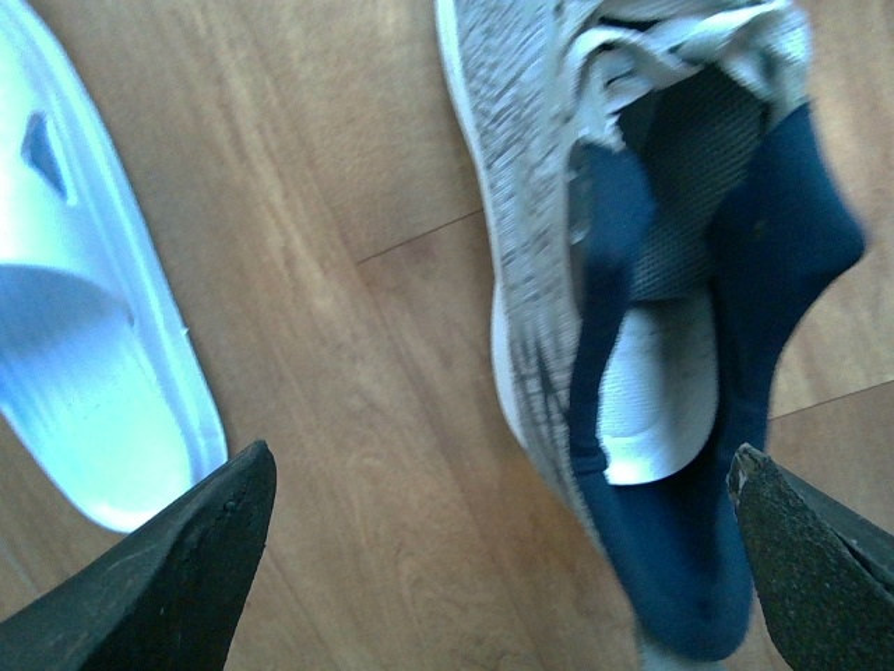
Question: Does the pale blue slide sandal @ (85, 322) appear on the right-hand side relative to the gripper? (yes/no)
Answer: no

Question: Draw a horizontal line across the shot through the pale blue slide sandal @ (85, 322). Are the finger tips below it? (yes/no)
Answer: yes

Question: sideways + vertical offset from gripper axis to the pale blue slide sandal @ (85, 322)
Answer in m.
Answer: left: 0.156 metres, then down: 0.036 metres

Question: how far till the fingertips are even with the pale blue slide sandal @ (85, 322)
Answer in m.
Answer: approximately 0.123 metres

